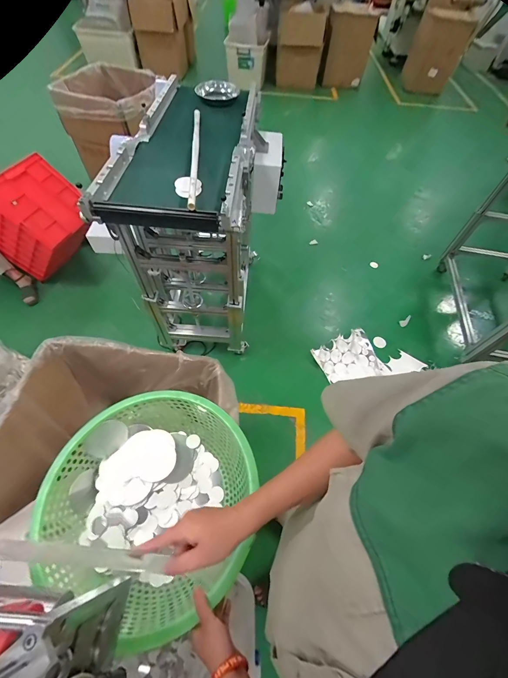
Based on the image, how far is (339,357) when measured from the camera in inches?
65.97

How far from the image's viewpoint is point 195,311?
134.2 centimetres

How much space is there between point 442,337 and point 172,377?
1936mm

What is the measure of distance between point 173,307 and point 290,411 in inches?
31.50

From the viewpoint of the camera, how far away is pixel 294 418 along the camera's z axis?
147.4 centimetres

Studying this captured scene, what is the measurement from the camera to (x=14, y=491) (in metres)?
0.768

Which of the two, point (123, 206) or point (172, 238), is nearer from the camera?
point (123, 206)

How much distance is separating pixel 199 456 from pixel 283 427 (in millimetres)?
799

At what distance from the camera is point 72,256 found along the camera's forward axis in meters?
1.944

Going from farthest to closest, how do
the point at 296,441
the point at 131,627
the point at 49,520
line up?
1. the point at 296,441
2. the point at 49,520
3. the point at 131,627

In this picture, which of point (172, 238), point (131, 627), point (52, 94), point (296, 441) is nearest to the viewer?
point (131, 627)

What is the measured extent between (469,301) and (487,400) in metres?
2.303

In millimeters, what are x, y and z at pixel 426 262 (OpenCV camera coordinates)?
(1280, -571, 2091)

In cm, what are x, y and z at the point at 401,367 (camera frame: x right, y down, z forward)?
(87.4, 17.1, 166.3)

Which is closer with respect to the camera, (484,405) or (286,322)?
(484,405)

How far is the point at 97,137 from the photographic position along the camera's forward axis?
1.963m

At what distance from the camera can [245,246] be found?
1361 mm

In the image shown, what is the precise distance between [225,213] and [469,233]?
188.3cm

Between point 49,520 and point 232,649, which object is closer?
point 232,649

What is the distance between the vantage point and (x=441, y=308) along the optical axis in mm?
2062

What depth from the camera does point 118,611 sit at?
16.04 inches

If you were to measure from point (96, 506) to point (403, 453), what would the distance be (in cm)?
68.6

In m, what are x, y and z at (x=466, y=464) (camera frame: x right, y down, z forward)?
(0.142, 0.084, 0.187)
